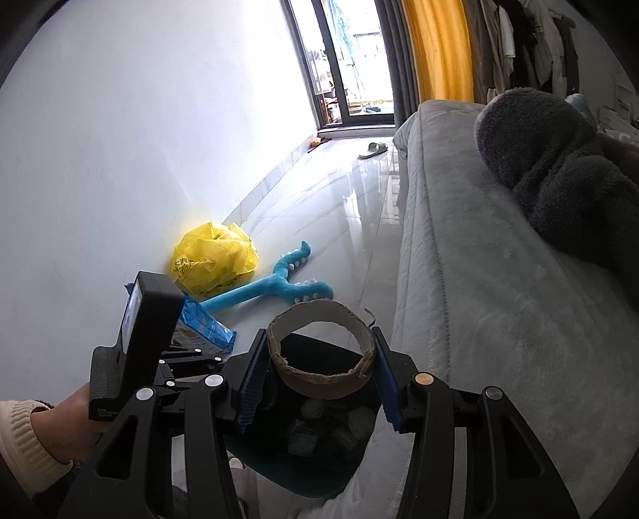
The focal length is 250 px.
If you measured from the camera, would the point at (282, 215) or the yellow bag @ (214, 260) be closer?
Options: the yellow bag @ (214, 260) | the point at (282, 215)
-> the yellow bag @ (214, 260)
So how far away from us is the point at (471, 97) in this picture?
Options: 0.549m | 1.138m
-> 1.138m
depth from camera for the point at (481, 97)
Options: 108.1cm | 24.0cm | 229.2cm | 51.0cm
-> 108.1cm
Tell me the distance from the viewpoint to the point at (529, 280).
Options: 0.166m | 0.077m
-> 0.166m
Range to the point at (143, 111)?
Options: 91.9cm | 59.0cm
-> 59.0cm
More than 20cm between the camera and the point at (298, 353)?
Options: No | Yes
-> Yes
